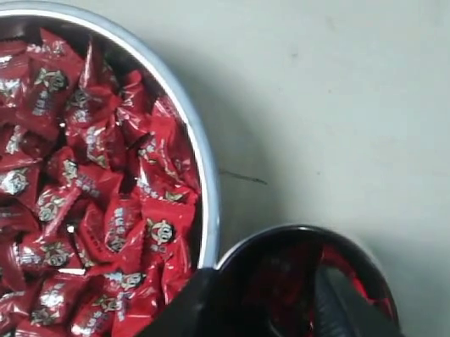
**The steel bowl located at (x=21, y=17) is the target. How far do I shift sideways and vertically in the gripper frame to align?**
12.8 cm to the left and 7.7 cm up.

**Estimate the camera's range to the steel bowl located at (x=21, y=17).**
22.0 cm.

